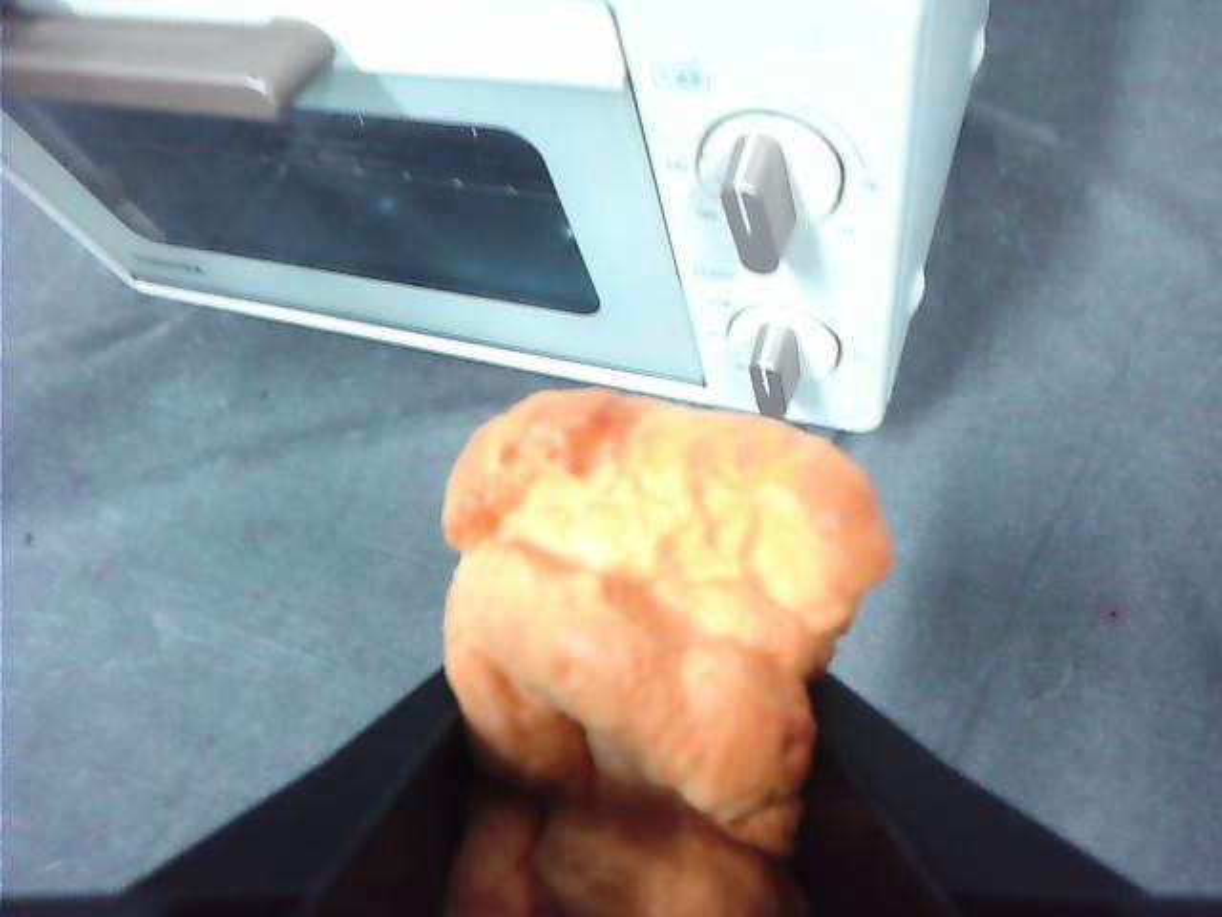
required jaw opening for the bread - 42 mm
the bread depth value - 90 mm
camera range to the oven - 282 mm
